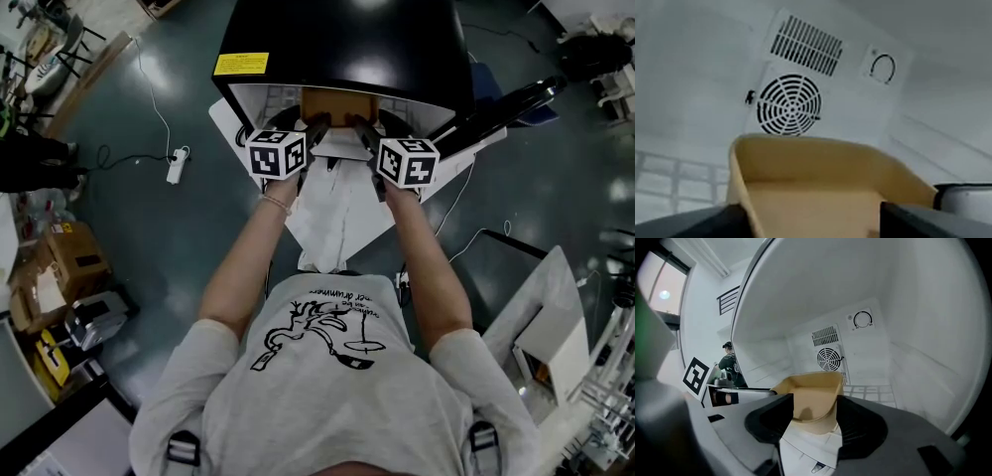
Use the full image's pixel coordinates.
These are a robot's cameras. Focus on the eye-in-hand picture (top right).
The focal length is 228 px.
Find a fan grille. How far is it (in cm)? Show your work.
Position in the image: (789, 103)
Edge pixels: (756, 104), (821, 104)
Span in pixels = 821 − 756 = 65 px
Actual span ≈ 8.0 cm
Depth = focal length × actual span / span in pixels = 228 × 8.0 / 65 = 28.1 cm
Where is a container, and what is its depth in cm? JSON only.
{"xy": [818, 216], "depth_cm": 13.3}
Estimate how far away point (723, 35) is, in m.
0.221
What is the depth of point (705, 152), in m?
0.243
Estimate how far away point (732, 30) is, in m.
0.224
